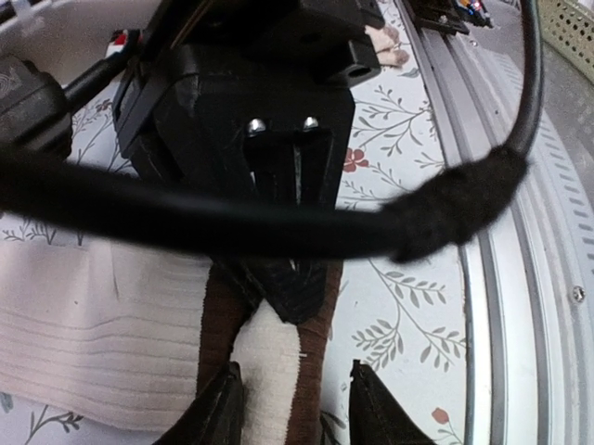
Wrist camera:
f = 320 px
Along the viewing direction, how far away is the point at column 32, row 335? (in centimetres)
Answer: about 11.0 cm
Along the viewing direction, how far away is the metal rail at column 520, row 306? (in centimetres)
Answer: about 12.7 cm
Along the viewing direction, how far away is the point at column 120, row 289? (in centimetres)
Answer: about 12.1 cm
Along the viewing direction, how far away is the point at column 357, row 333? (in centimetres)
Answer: about 12.2 cm
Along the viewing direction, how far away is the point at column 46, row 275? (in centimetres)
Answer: about 12.7 cm
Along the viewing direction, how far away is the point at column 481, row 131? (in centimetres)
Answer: about 19.5 cm
